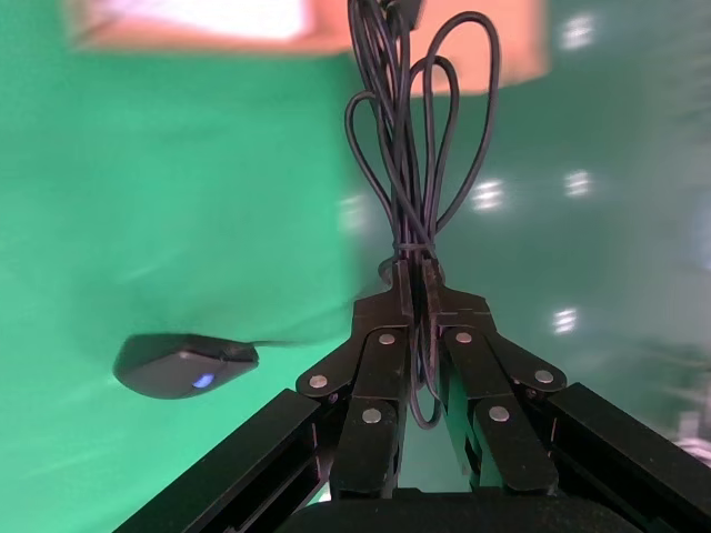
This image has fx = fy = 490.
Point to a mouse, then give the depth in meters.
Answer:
(184, 365), 0.37 m
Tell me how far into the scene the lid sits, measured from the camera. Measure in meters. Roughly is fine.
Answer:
no lid visible
